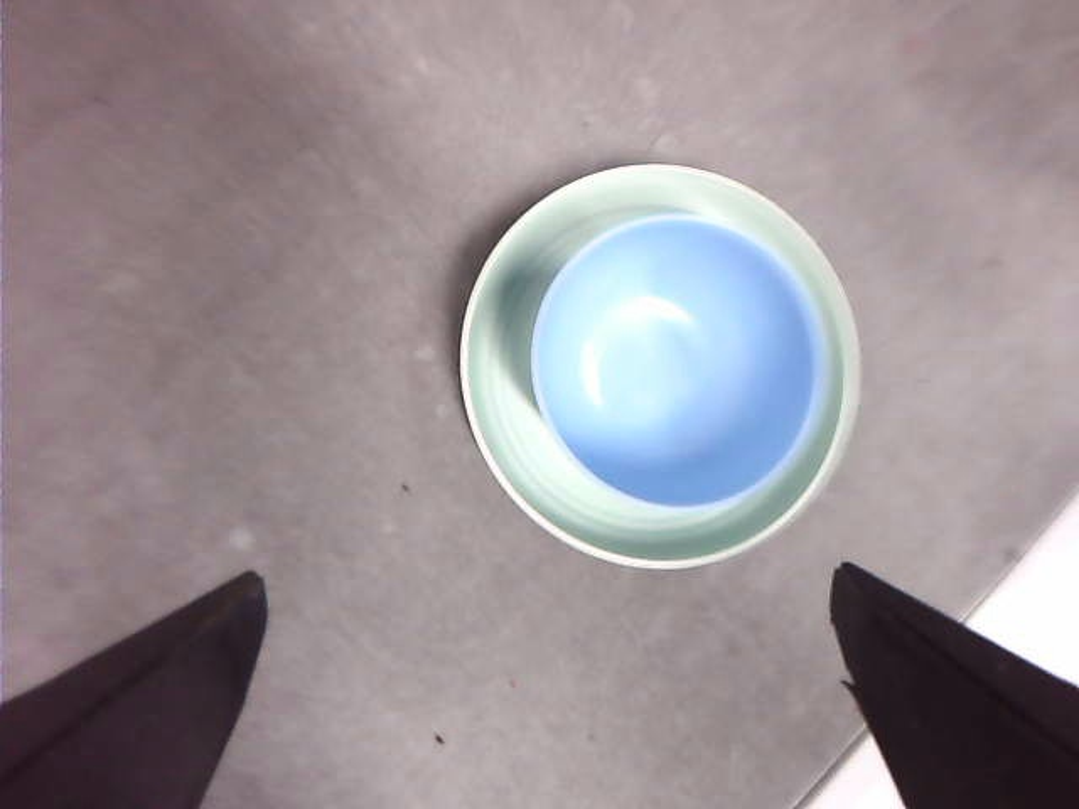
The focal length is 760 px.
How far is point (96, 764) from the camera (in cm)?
8.4
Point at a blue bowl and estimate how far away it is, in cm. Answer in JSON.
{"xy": [680, 375], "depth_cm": 40.2}
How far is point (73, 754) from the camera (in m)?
0.080
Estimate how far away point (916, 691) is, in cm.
9.7
